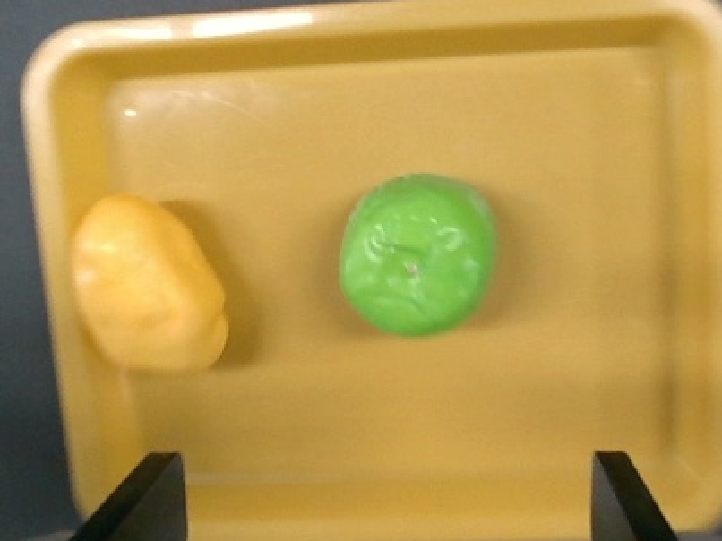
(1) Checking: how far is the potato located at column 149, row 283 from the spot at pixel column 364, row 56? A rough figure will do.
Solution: distance from the potato located at column 149, row 283 to the spot at pixel column 364, row 56 is roughly 14 cm
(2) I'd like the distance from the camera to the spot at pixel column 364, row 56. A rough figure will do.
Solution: The range from the camera to the spot at pixel column 364, row 56 is 33 cm.
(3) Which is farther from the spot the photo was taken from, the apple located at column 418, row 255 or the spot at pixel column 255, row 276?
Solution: Between the apple located at column 418, row 255 and the spot at pixel column 255, row 276, the greater distance from the camera belongs to the spot at pixel column 255, row 276.
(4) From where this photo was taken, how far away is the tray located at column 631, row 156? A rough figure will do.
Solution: Looking through the camera, the tray located at column 631, row 156 is about 32 cm away.
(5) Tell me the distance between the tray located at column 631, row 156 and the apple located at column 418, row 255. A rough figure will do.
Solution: Straight-line distance, the tray located at column 631, row 156 to the apple located at column 418, row 255: 12 cm.
